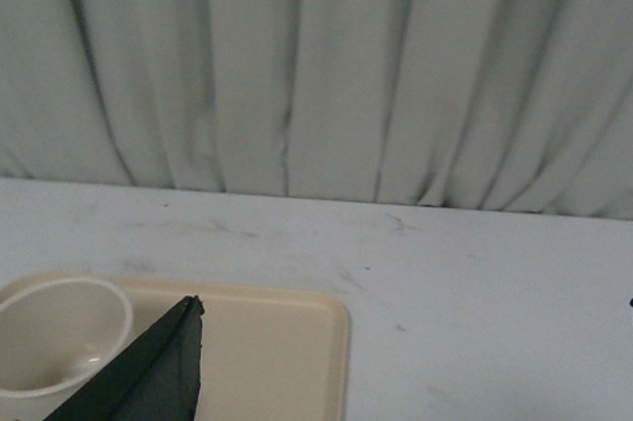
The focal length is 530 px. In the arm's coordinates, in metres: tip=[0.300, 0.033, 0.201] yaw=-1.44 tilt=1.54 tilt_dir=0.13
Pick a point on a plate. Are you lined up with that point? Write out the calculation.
Plate: pixel (288, 376)
Spot straight below the gripper: below the picture
Gap right in the picture ≈ -0.046 m
Gap up in the picture ≈ 0.199 m
Picture right, in the arm's axes = (cos(yaw), sin(yaw)) = (cos(-1.44), sin(-1.44)) = (0.130, -0.991)
Picture up, in the arm's axes = (-sin(yaw), cos(yaw)) = (0.991, 0.130)
Move = gap right × picture right + gap up × picture up = -0.046 × (0.130, -0.991) + 0.199 × (0.991, 0.130) = (0.191, 0.071) m
New position = tip + move = (0.300, 0.033) + (0.191, 0.071) = (0.491, 0.104) m
Distance to move = √(0.191² + 0.071²) = 0.204 m
Lined up (within 0.02 m)? 0.204 ≥ 0.02, so no
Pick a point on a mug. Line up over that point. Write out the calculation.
Mug: pixel (47, 341)
Spot straight below the gripper: below the picture
Gap right in the picture ≈ -0.222 m
Gap up in the picture ≈ 0.193 m
Picture right, in the arm's axes = (cos(yaw), sin(yaw)) = (cos(-1.44), sin(-1.44)) = (0.130, -0.991)
Picture up, in the arm's axes = (-sin(yaw), cos(yaw)) = (0.991, 0.130)
Move = gap right × picture right + gap up × picture up = -0.222 × (0.130, -0.991) + 0.193 × (0.991, 0.130) = (0.162, 0.245) m
New position = tip + move = (0.300, 0.033) + (0.162, 0.245) = (0.462, 0.278) m
Distance to move = √(0.162² + 0.245²) = 0.294 m
Lined up to begin with (within 0.02 m)? 0.294 ≥ 0.02, so no
